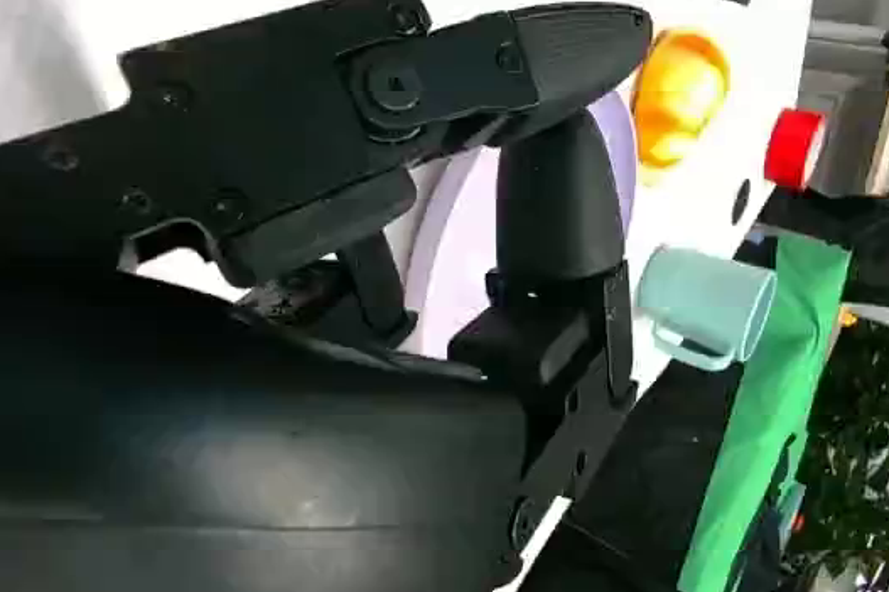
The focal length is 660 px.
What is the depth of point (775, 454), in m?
1.03
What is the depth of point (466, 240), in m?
0.31
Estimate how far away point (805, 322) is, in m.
1.07
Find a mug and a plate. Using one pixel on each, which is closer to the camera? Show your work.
Mug: pixel (702, 302), depth: about 54.3 cm
Plate: pixel (452, 243), depth: about 30.1 cm
Compare the depths: 30.1 < 54.3
Answer: plate
